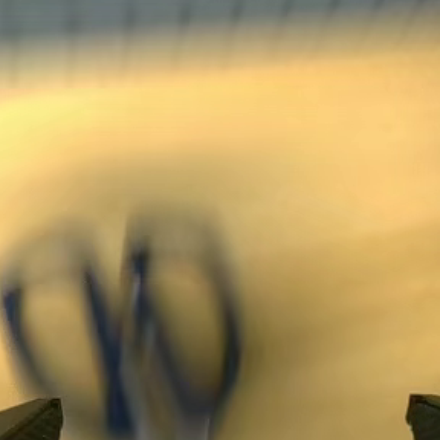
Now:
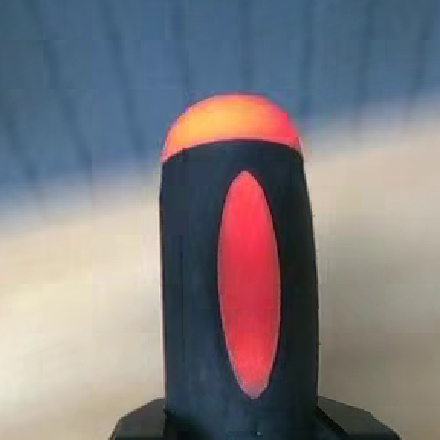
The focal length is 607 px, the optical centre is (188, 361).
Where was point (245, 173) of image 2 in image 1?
moved
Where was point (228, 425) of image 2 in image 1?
moved
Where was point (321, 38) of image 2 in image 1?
out of view
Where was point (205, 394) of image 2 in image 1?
moved
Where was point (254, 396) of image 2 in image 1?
moved
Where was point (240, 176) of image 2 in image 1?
moved
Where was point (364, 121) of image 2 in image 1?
[22, 48]
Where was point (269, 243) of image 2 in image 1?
moved
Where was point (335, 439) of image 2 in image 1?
on the gripper
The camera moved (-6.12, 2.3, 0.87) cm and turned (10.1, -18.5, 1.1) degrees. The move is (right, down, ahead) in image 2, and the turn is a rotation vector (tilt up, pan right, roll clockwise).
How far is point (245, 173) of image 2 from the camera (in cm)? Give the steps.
Match in image 1: it moved, so can't triangulate
Depth: about 8.4 cm
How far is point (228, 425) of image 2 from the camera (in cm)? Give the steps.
Match in image 1: it moved, so can't triangulate
Depth: about 8.6 cm
